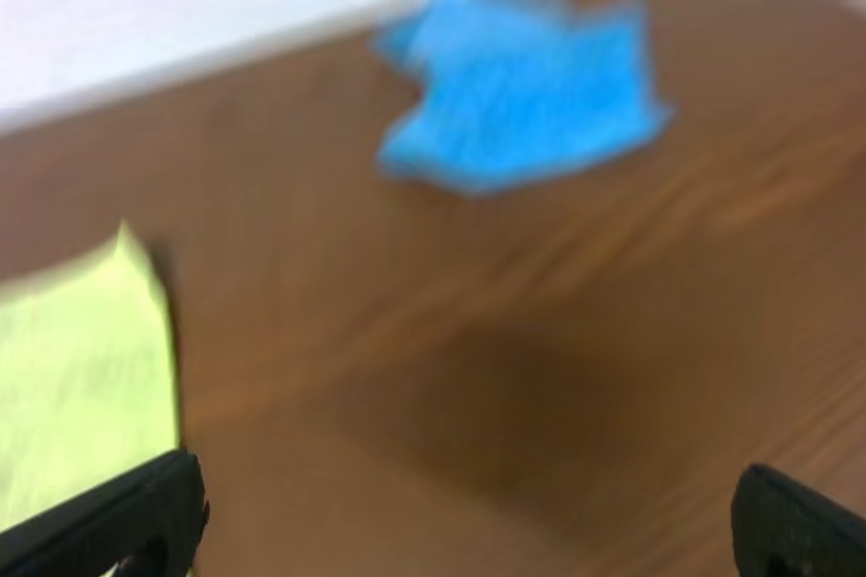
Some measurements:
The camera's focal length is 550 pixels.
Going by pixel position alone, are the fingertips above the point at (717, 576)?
yes

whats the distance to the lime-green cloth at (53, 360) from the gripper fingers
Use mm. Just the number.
308

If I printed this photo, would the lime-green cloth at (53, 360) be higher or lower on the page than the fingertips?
higher

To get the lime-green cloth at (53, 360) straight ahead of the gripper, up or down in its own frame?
down

